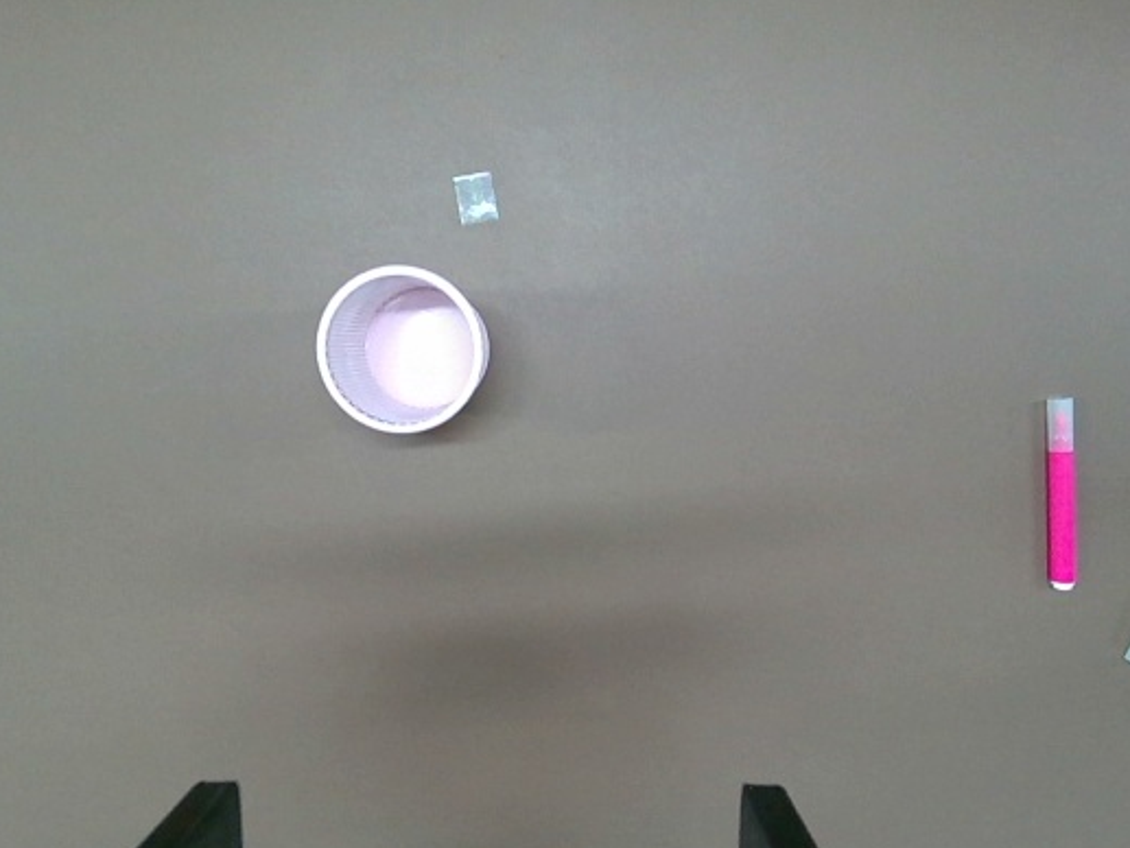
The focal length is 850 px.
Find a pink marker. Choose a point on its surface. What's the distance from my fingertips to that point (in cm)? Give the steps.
Where the fingertips would meet: at (493, 804), depth ≈ 16.4 cm
Pink marker: at (1061, 516), depth ≈ 56.7 cm
Forward = object depth − fingertip depth = 56.7 − 16.4 = 40.3 cm
Right of the fingertips ≈ 35.7 cm
Down from the fingertips ≈ -4.0 cm
Distance = √(forward² + right² + down²) = √(40.3² + 35.7² + (-4.0)²) = 54.0 cm
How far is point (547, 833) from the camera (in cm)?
61.0
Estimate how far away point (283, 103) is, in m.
0.531
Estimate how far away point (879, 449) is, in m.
0.566
